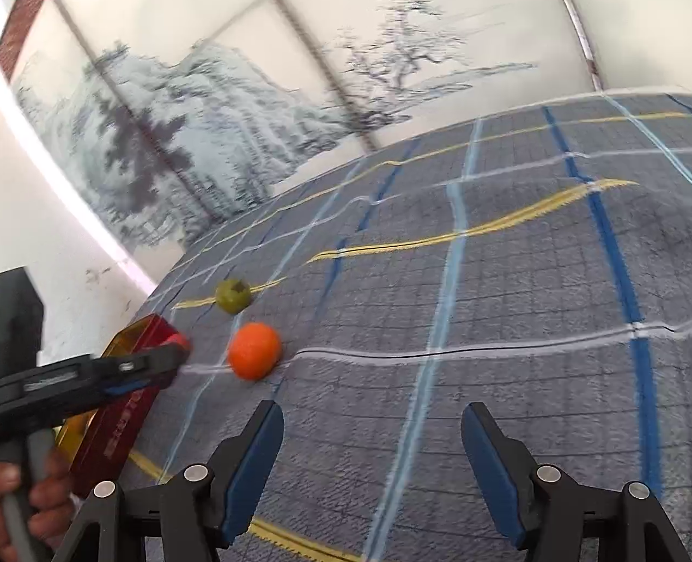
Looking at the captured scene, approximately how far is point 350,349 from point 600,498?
0.17 meters

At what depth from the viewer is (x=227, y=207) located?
887mm

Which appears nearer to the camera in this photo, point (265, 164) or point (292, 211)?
point (292, 211)

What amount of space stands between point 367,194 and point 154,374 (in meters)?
0.31

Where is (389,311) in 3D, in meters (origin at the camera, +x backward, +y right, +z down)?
(-0.215, 0.028, 0.020)

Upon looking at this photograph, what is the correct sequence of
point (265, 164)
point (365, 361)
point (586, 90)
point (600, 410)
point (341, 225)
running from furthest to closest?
1. point (265, 164)
2. point (586, 90)
3. point (341, 225)
4. point (365, 361)
5. point (600, 410)

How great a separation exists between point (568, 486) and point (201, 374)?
30.1 centimetres

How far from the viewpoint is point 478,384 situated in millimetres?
141

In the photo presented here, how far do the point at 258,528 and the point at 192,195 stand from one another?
36.33 inches

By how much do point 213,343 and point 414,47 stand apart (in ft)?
1.98

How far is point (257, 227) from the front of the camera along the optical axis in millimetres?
577

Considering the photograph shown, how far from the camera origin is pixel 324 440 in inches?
6.37

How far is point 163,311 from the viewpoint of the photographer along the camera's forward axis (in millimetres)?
542

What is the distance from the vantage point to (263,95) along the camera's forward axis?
2.163 feet

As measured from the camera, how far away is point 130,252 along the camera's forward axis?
43.03 inches

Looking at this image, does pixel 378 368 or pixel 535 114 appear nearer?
pixel 378 368

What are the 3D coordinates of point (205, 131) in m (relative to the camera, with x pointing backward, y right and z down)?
(-0.735, -0.356, -0.383)

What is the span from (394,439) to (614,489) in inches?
3.97

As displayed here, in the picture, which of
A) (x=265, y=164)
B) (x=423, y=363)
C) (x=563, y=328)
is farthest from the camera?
(x=265, y=164)

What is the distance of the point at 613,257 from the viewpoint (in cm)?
14.4

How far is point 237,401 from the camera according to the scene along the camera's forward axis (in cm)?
22.5

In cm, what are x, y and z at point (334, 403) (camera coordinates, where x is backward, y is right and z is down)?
(-17.8, -0.7, 6.8)
